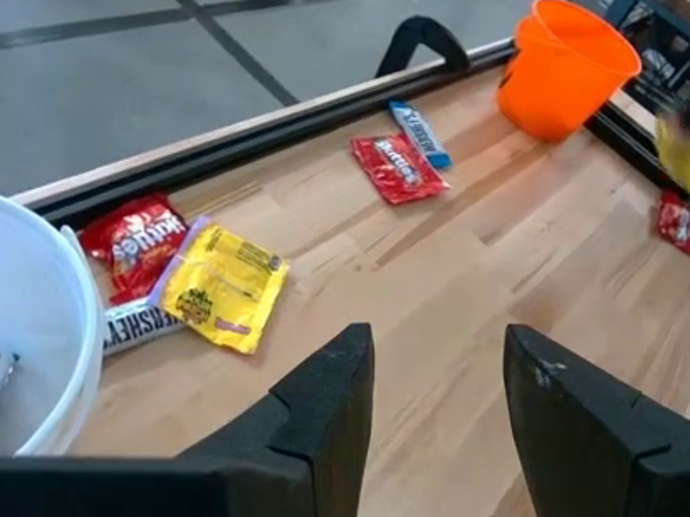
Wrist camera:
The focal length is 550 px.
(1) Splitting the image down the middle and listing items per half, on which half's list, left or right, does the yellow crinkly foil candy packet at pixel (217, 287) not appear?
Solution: Right
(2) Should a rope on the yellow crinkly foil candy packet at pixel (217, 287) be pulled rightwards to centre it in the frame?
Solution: Yes
